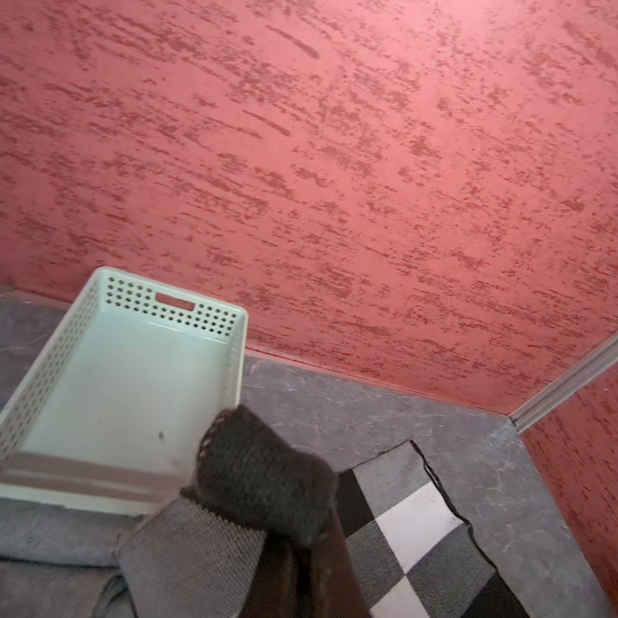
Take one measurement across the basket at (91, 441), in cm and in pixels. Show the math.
Physical span: about 34.1 cm
Edge pixels: (56, 504), (197, 294)
Apparent span = sqrt((197 - 56)^2 + (504 - 294)^2) = 253 px
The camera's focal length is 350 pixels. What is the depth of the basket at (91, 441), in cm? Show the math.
Distance = focal length * physical span / apparent span = 350 * 34.1 / 253 = 47.2 cm
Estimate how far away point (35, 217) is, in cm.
51.5
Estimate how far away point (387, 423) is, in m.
0.705
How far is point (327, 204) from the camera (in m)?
0.521
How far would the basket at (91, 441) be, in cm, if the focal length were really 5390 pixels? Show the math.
Distance = focal length * physical span / apparent span = 5390 * 34.1 / 253 = 726.5 cm
